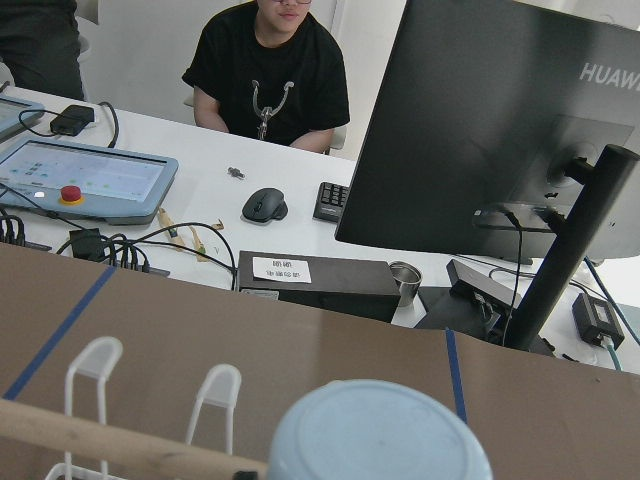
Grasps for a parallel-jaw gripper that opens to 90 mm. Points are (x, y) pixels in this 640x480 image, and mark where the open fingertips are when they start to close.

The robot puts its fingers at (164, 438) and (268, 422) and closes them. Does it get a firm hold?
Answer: Yes

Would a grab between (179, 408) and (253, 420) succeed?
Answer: Yes

